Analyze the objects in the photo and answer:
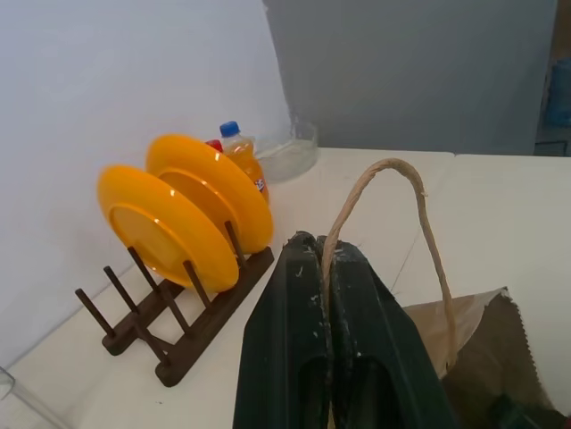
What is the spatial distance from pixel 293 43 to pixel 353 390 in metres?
0.818

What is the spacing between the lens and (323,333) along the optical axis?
0.060 m

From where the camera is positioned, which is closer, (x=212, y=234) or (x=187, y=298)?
(x=212, y=234)

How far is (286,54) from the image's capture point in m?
0.789

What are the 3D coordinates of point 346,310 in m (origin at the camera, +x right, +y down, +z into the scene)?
(0.011, 0.017, 0.064)

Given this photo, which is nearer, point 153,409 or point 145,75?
point 153,409

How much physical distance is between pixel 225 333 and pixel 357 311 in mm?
364

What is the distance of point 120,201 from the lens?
357mm

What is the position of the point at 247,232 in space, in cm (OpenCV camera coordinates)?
(-4.6, 1.9, 42.7)

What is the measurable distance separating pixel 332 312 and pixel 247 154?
0.517 metres

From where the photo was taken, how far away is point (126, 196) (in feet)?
1.123

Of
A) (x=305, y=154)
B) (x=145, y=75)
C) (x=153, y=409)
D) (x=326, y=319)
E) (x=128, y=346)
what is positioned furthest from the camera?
(x=305, y=154)

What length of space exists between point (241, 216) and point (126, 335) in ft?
0.651

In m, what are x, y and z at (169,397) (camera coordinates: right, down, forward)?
(-0.115, 0.179, 0.350)

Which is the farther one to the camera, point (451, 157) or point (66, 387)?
point (451, 157)

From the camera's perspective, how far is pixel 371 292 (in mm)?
68

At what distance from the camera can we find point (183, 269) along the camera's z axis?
0.407 metres

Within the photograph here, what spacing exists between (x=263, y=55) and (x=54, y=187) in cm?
51.3

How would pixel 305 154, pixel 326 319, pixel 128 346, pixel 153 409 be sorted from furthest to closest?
pixel 305 154, pixel 128 346, pixel 153 409, pixel 326 319

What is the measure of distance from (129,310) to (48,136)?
0.819 ft

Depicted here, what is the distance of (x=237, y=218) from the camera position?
0.410 m

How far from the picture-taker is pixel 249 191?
383 millimetres

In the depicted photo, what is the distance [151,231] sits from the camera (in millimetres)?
366
